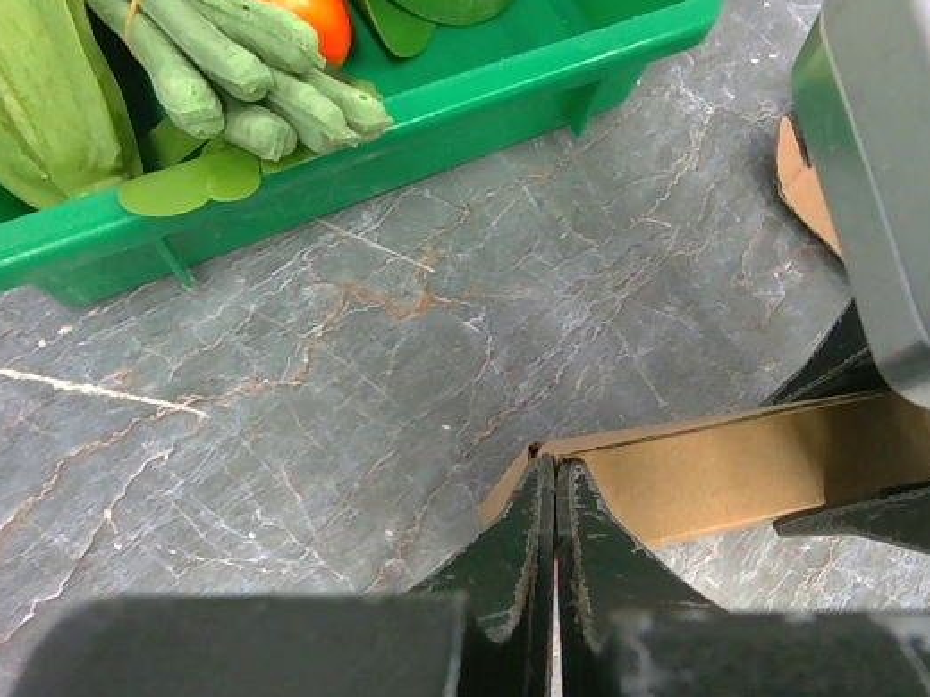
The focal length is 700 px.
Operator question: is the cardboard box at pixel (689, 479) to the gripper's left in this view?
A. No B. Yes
A
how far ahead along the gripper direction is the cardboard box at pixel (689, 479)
0.8 centimeters.
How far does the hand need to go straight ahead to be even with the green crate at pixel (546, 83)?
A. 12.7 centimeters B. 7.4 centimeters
A
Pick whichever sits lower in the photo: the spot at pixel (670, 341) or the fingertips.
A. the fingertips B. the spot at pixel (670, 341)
A
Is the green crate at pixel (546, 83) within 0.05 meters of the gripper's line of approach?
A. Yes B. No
A
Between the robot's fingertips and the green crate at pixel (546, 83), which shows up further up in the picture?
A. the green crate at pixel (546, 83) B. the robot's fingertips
A
